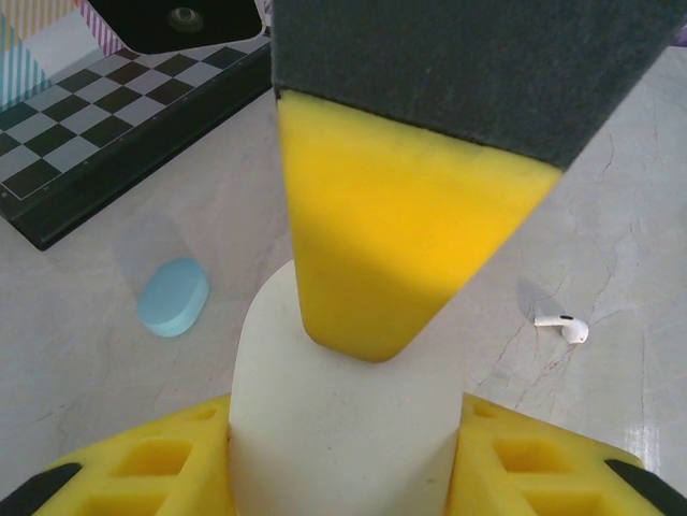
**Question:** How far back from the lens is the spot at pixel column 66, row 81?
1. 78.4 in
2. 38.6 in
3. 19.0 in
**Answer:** 3

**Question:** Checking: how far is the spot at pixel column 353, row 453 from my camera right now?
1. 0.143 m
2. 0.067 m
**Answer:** 2

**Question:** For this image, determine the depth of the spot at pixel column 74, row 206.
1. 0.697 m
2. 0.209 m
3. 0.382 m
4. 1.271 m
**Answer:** 3

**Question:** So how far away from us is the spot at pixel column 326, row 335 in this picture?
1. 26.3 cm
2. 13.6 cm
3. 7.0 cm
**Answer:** 3

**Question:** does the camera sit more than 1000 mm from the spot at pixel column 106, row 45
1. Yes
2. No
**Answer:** 2

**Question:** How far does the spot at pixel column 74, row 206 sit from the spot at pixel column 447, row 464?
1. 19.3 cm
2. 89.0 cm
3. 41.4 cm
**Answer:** 3

